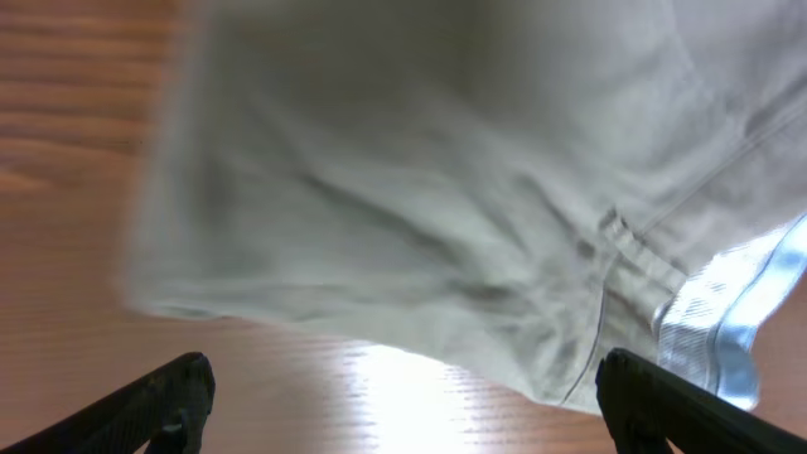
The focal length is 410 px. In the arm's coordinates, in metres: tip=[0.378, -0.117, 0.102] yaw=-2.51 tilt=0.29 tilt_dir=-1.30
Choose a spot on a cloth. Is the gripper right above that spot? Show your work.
Cloth: pixel (455, 175)
Where the gripper would land: (380, 253)
Offset right in the image: about 0.037 m
Offset up in the image: about 0.039 m
Image right, in the arm's axes = (cos(yaw), sin(yaw)) = (cos(-2.51), sin(-2.51)) = (-0.807, -0.590)
Image up, in the arm's axes = (-sin(yaw), cos(yaw)) = (0.590, -0.807)
Move = offset right * image right + offset up * image up = 0.037 * (-0.807, -0.590) + 0.039 * (0.590, -0.807) = (-0.007, -0.053) m
Target = tip + move = (0.378, -0.117) + (-0.007, -0.053) = (0.371, -0.170) m
Length of the move = sqrt((-0.007)^2 + (-0.053)^2) = 0.053 m
Lined up (within 0.02 m)? 0.053 >= 0.02, so no
